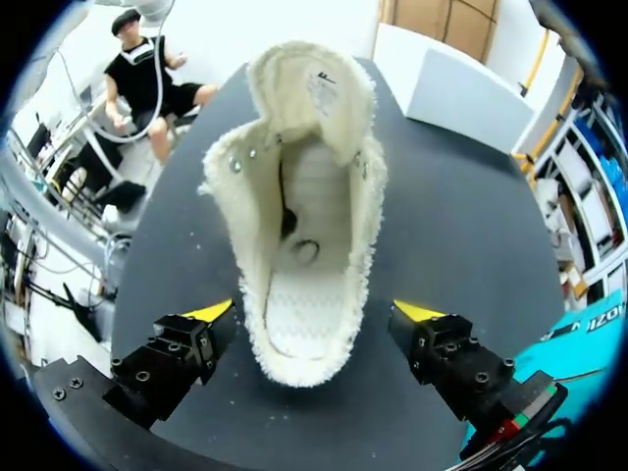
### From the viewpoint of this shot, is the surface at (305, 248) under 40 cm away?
yes

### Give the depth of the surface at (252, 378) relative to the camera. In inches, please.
5

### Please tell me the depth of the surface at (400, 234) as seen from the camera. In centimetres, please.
19

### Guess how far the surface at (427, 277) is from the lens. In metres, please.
0.17

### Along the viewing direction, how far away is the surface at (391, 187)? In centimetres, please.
22

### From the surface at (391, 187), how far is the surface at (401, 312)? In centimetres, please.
16

